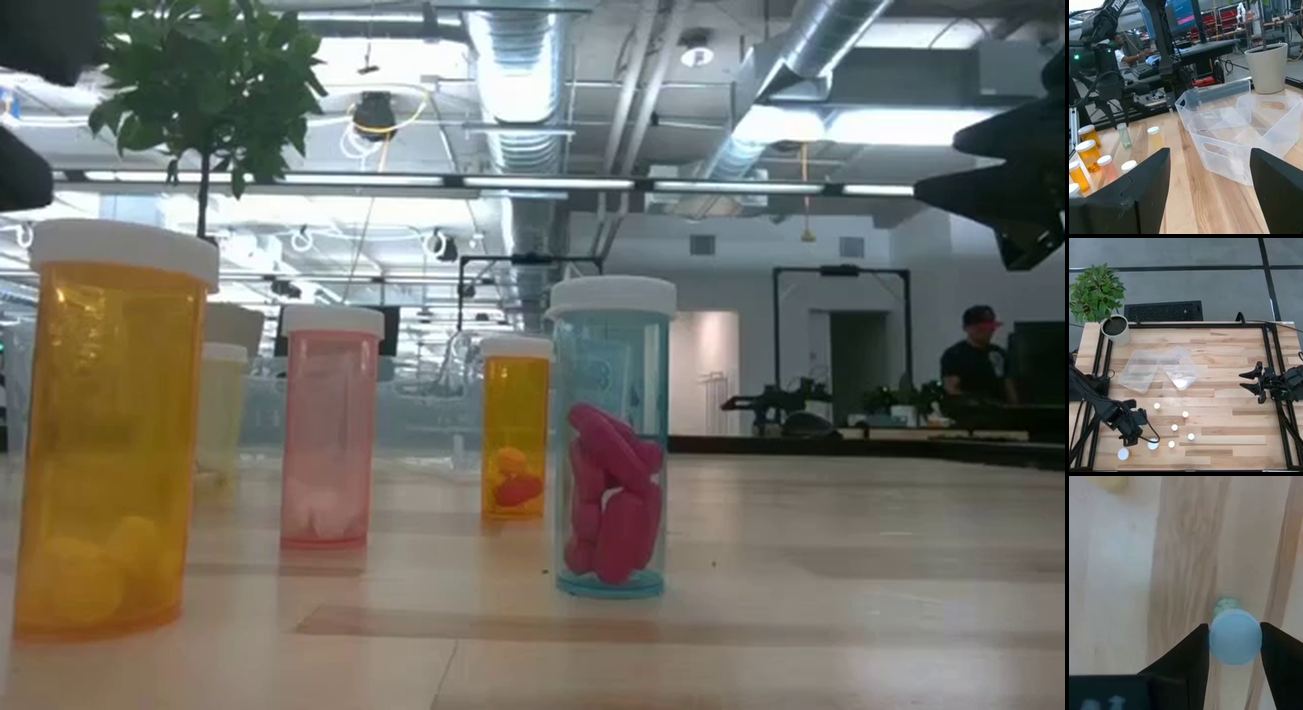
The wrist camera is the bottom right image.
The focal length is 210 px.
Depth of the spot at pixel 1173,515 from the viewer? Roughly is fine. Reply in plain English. Relative to the camera, the spot at pixel 1173,515 sits at a depth of 6 inches.
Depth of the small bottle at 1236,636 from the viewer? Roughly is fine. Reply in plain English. Relative to the camera, the small bottle at 1236,636 sits at a depth of 3 inches.
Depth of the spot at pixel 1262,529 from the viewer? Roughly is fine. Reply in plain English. Relative to the camera, the spot at pixel 1262,529 sits at a depth of 6 inches.
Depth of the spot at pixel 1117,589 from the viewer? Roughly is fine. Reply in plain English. Relative to the camera, the spot at pixel 1117,589 sits at a depth of 6 inches.
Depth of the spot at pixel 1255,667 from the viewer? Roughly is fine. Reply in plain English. Relative to the camera, the spot at pixel 1255,667 sits at a depth of 6 inches.
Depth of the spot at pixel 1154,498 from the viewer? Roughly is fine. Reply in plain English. Relative to the camera, the spot at pixel 1154,498 sits at a depth of 6 inches.
